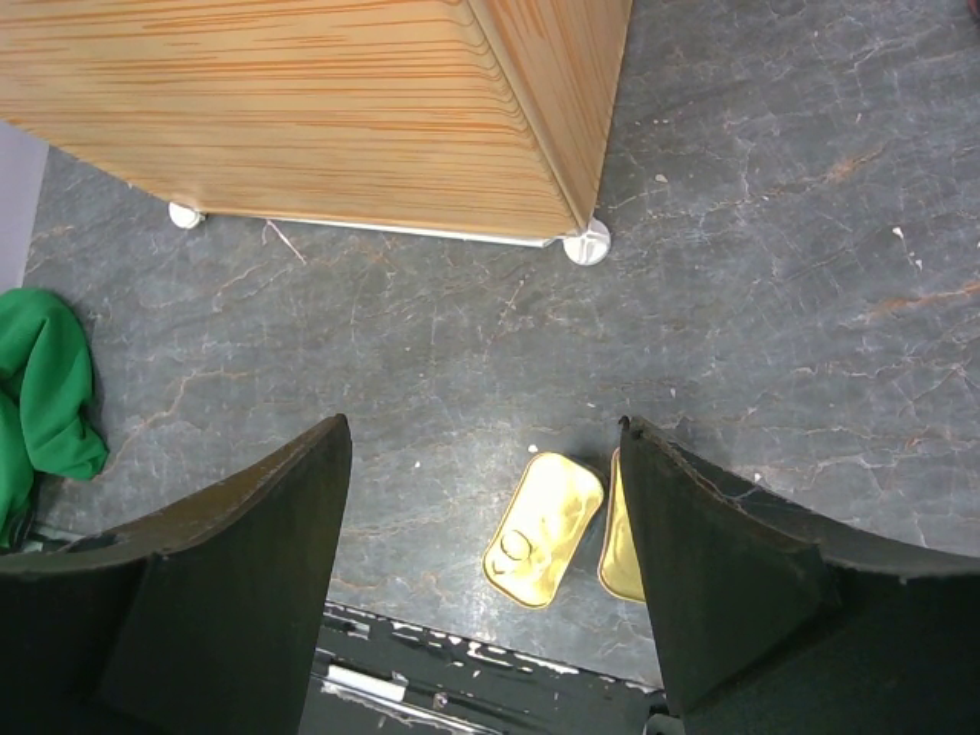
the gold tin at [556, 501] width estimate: 5 centimeters
